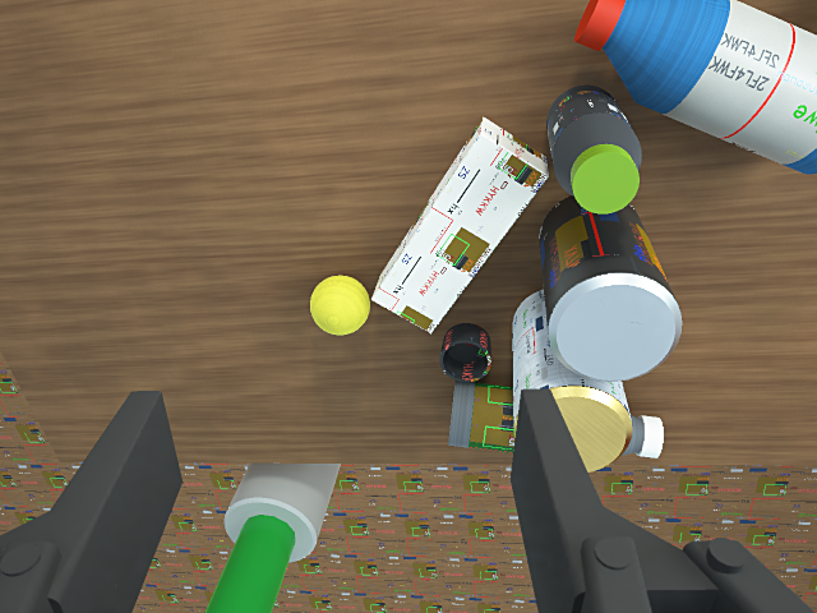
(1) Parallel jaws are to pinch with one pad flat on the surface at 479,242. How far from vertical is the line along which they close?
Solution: about 0 degrees
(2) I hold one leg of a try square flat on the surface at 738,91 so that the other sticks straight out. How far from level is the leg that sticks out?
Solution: about 83 degrees
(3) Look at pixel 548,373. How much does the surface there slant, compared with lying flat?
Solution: about 90 degrees
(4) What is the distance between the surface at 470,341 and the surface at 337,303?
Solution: about 9.8 centimeters
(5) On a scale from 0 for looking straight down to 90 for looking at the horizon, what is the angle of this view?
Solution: about 32 degrees
